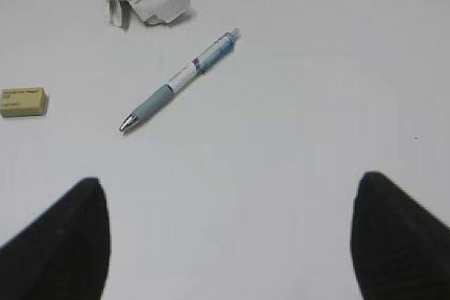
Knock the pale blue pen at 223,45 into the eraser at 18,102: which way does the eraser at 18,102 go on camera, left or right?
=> left
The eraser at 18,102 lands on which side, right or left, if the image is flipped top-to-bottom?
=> left
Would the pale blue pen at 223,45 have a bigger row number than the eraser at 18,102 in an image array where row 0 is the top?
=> no
